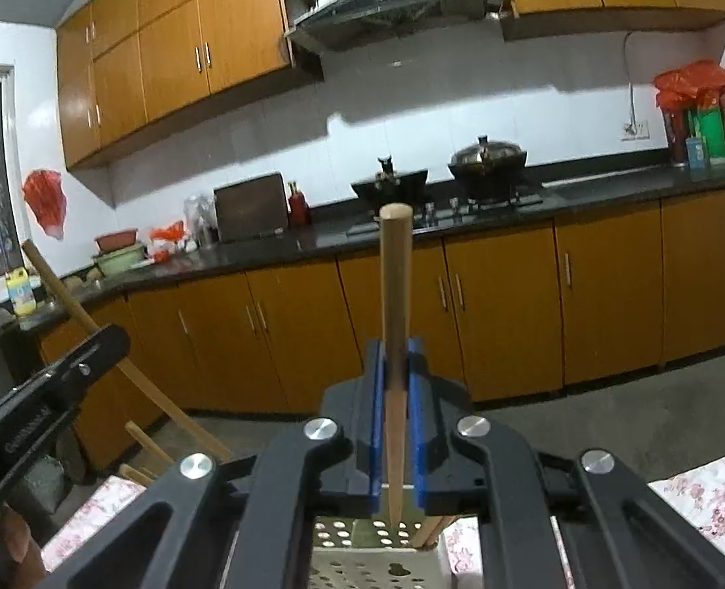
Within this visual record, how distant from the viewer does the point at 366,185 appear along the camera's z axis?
1.524 metres

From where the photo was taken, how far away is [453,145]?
1742mm

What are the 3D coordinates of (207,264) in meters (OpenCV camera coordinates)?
(-0.680, -0.120, 1.672)

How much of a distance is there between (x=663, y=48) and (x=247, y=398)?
266.9cm

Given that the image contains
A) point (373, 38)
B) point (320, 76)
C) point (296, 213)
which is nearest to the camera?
point (373, 38)

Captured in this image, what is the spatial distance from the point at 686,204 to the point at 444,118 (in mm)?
1139

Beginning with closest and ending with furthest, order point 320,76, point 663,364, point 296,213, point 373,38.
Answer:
1. point 663,364
2. point 373,38
3. point 320,76
4. point 296,213

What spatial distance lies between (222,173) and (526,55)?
169.8cm

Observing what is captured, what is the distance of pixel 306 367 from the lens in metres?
1.637

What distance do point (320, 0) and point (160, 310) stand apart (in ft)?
5.649

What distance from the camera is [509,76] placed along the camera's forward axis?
1.573m

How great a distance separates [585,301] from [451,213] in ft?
1.936

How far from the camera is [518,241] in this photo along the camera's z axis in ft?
4.171

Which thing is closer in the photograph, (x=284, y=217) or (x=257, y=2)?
(x=257, y=2)

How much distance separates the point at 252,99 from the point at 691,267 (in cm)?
212.1

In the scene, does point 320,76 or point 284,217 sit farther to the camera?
point 284,217

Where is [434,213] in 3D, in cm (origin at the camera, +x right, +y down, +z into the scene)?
(26.7, -30.2, 146.5)

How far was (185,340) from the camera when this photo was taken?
176.4 centimetres

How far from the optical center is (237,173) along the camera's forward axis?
80.65 inches

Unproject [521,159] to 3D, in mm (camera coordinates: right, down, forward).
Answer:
(604, -509, 1388)

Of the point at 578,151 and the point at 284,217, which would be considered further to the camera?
the point at 284,217

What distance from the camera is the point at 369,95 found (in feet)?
5.767

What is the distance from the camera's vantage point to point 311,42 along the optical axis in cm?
151.6
